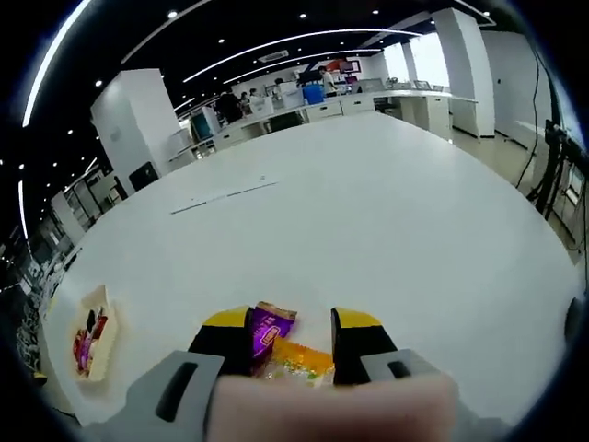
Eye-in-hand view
What's the distance to the orange packet located at (300, 358) from the camera position? Tell me briefly.
Answer:
Around 4.4 inches.
What's the 3D distance the purple packet located at (267, 329) to the orange packet located at (300, 358)? Tell me briefly.
Answer:
It comes to 1.5 inches.
What is the distance between the camera and the flat white strip located at (221, 194)? Tell me briefly.
Answer:
16.4 inches from the camera.
Can you tell how much farther the camera is from the surface at (235, 100) than from the surface at (250, 231)? Tell me briefly.
Answer:
Just about 139.3 inches.
For the surface at (303, 162) and the purple packet located at (267, 329), whose distance to the camera is larger? Tell me briefly.
Answer:
The surface at (303, 162), it's more distant.
At what distance from the camera does the surface at (237, 314) appear? Tell me briefly.
Answer:
I'd say 3.5 inches.
From the camera, how far is the surface at (143, 254)? Tell me briefly.
Answer:
Estimated at 12.6 inches.
